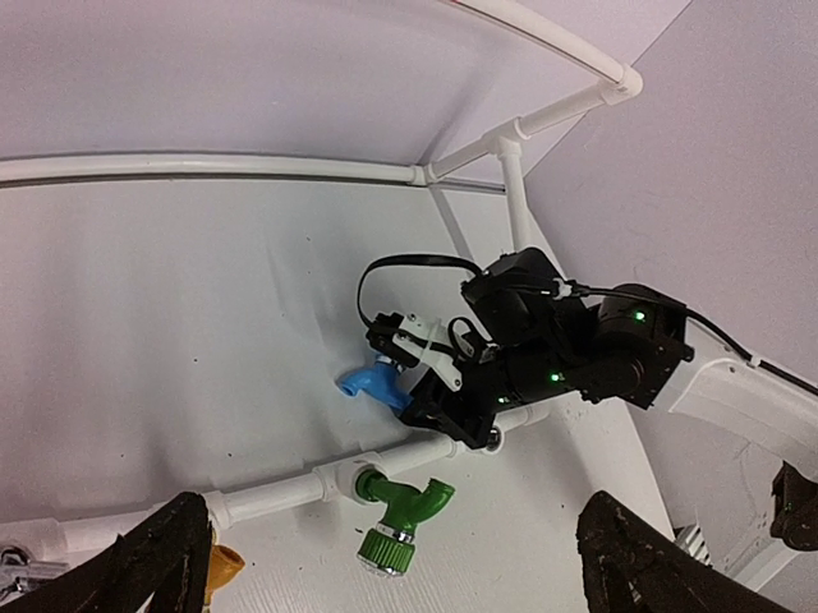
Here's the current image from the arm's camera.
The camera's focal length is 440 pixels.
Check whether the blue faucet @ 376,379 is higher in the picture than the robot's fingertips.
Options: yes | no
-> yes
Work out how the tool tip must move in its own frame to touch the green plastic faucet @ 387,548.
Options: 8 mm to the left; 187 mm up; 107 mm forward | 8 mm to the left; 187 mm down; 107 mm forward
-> 8 mm to the left; 187 mm down; 107 mm forward
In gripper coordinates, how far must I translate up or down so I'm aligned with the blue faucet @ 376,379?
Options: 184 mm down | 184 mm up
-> 184 mm down
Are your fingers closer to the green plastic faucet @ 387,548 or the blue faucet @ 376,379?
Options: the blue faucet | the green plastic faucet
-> the green plastic faucet
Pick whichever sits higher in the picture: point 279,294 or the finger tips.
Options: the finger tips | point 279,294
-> point 279,294
